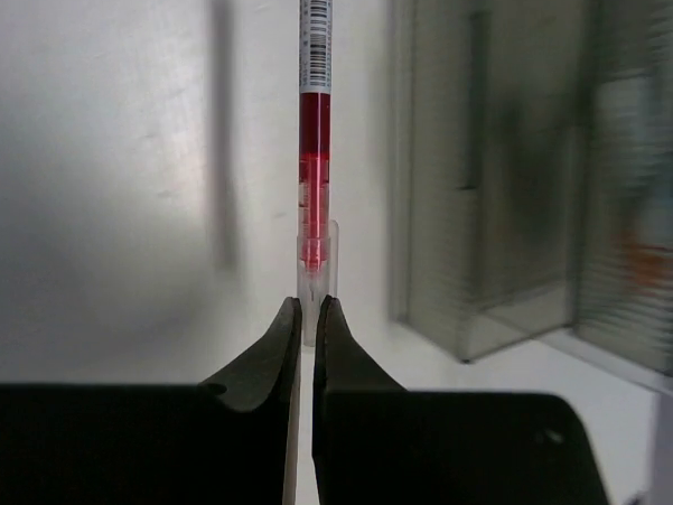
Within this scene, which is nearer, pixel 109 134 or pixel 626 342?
pixel 109 134

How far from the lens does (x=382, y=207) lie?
0.792 ft

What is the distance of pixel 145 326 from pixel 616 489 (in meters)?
0.514

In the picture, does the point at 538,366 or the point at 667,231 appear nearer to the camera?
the point at 667,231

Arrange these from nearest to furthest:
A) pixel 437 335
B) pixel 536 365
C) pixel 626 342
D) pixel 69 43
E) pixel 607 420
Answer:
pixel 69 43 < pixel 626 342 < pixel 437 335 < pixel 536 365 < pixel 607 420

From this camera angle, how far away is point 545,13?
0.809ft

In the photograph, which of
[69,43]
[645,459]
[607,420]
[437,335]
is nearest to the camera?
[69,43]

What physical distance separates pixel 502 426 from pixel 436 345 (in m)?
0.262

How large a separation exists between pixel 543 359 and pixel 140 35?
13.48 inches

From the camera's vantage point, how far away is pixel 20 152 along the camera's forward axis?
0.522 feet

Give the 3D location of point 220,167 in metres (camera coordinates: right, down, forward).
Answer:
(-0.052, -0.038, 0.195)

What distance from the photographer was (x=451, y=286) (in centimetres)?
27.8

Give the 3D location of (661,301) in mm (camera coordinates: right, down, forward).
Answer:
(144, 22, 194)

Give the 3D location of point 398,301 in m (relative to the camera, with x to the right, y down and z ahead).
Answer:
(0.036, 0.029, 0.261)

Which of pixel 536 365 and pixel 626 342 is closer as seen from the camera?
pixel 626 342

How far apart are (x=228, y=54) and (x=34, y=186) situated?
94mm

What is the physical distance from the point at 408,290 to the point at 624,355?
0.113 m

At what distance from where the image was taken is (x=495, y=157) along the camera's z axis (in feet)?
0.885

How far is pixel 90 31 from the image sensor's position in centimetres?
16.2

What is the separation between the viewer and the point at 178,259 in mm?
194

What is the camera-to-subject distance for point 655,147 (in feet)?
0.605

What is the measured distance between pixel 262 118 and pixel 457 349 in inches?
7.69

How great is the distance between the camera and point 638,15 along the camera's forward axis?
7.18 inches
